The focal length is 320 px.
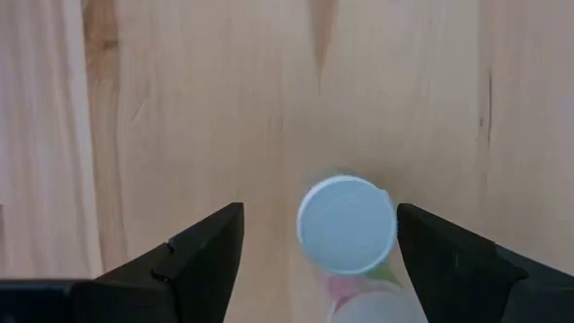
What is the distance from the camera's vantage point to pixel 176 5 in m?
0.140

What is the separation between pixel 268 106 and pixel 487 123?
102 mm

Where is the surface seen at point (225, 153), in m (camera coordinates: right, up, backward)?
(-0.028, 0.004, -0.144)

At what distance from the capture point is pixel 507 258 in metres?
0.067

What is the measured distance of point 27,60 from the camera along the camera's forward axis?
142 mm

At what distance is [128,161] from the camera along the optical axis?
144mm

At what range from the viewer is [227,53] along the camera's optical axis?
14.1cm

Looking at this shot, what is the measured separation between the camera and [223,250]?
0.275ft

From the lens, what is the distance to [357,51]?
0.461 feet

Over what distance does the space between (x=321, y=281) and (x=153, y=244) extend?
0.080 m

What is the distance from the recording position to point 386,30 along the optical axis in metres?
0.140

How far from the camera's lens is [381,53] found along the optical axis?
14.1 centimetres

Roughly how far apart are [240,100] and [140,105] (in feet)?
0.147

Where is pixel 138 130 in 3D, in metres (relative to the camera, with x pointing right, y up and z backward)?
(-0.066, 0.014, -0.143)

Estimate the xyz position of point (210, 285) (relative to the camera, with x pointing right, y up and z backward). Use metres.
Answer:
(-0.018, -0.029, -0.075)

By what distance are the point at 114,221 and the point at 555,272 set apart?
158 mm

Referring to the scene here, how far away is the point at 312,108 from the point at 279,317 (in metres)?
0.099

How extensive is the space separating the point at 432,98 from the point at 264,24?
0.083 m
